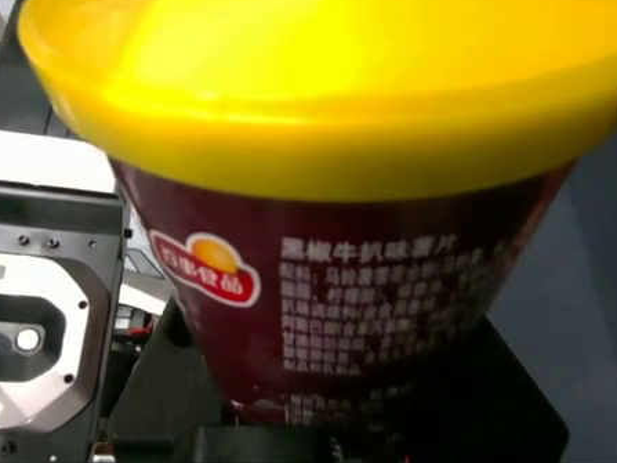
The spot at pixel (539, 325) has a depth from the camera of 31 cm.
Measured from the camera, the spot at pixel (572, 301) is 32 cm away.
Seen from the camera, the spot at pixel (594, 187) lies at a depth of 36 cm.
